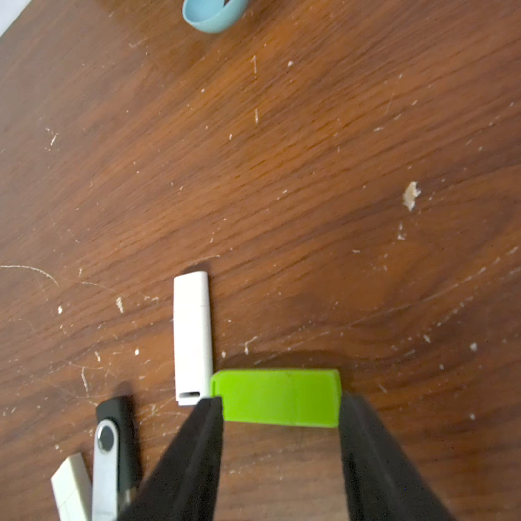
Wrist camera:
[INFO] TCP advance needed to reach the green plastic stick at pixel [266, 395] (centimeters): 2.9
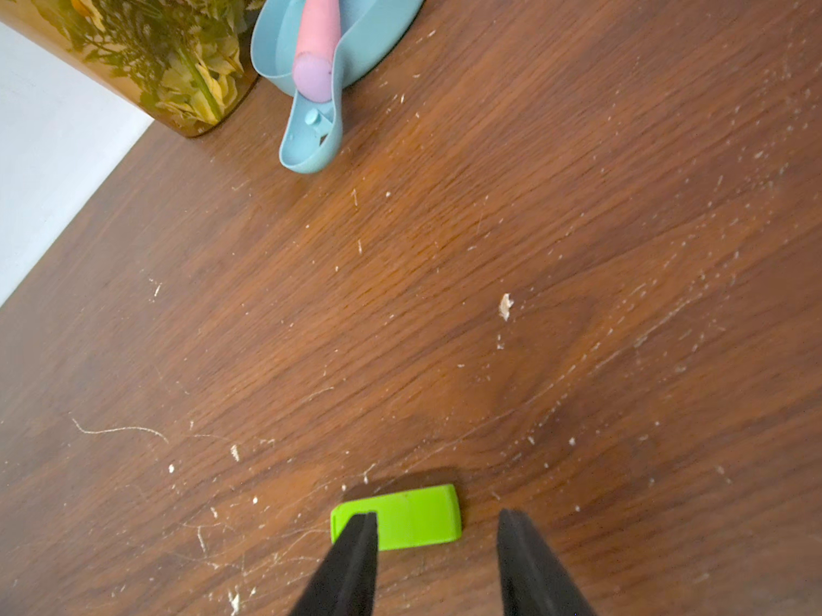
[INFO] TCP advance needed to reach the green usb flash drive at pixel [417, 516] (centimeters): 3.4
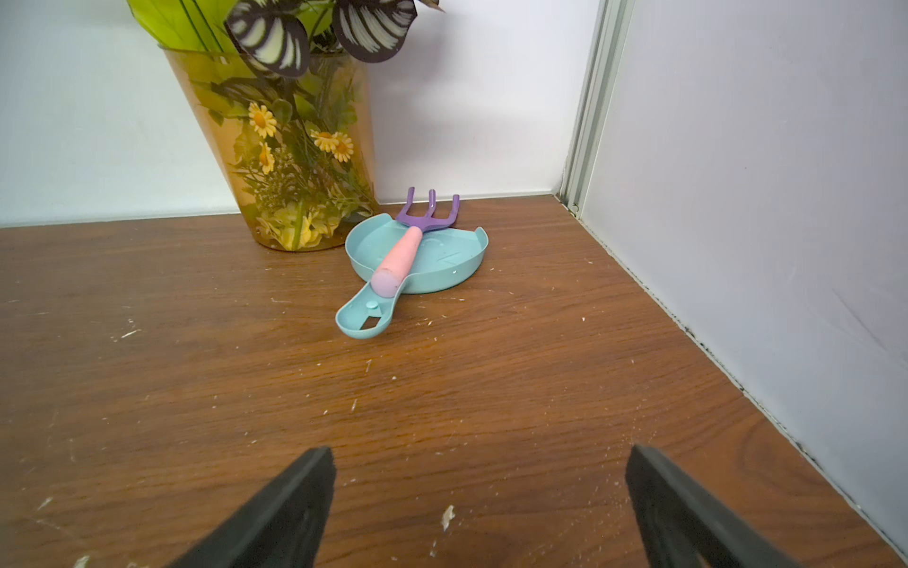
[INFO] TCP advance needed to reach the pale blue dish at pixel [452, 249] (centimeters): 29.6
